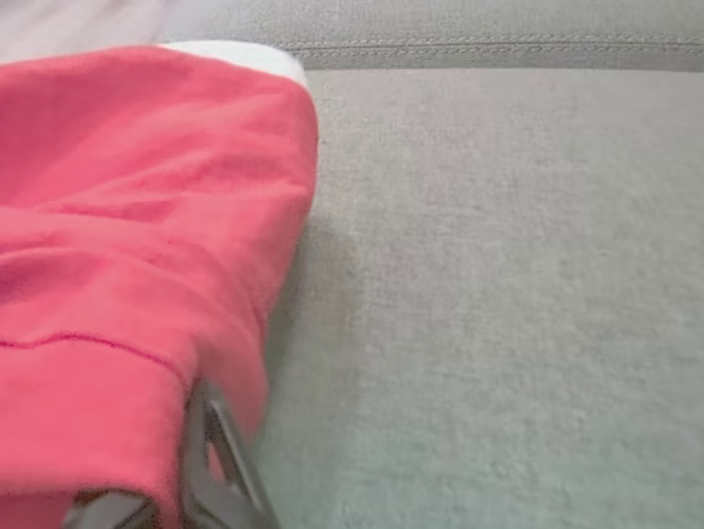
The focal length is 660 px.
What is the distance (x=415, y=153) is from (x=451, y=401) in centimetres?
12.1

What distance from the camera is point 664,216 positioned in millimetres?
230

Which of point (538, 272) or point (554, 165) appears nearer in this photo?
point (538, 272)

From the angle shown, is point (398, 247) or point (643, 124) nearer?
point (398, 247)

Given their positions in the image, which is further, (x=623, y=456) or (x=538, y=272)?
(x=538, y=272)

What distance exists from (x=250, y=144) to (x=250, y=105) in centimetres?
1.8

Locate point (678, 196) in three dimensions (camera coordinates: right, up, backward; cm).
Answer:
(9.7, 1.9, -24.0)

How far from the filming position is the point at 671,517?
144 mm

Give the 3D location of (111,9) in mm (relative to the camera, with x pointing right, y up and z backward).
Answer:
(-644, 698, -1771)

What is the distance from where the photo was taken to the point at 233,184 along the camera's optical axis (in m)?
0.155

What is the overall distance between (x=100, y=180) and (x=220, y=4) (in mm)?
441

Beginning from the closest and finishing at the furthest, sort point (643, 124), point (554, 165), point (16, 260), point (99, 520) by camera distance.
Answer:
point (99, 520) < point (16, 260) < point (554, 165) < point (643, 124)

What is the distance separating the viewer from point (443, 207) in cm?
22.9

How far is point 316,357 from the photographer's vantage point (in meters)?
0.169

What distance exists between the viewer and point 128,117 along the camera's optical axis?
0.175 metres

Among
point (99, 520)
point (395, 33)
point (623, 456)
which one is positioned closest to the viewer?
point (99, 520)

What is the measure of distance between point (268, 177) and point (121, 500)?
100 mm

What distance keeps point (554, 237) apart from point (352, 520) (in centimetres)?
11.6

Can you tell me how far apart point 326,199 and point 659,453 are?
0.121 m

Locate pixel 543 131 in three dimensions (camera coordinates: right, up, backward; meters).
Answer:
(0.068, 0.048, -0.280)

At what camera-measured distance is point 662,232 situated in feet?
0.729

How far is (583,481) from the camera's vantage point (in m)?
0.149

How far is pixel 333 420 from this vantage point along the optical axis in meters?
0.154
